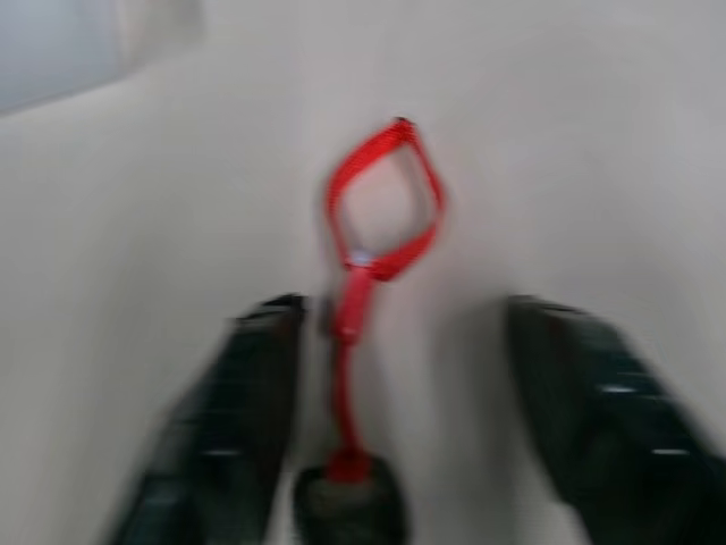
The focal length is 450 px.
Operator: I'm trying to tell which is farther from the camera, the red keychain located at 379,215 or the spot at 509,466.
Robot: the red keychain located at 379,215
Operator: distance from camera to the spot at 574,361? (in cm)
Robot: around 7.1 centimetres
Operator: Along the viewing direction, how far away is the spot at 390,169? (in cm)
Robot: around 11.7 centimetres
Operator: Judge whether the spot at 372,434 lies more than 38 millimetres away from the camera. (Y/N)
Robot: Y
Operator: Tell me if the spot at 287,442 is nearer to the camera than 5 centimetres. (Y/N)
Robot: N
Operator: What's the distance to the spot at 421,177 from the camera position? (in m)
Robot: around 0.115 metres
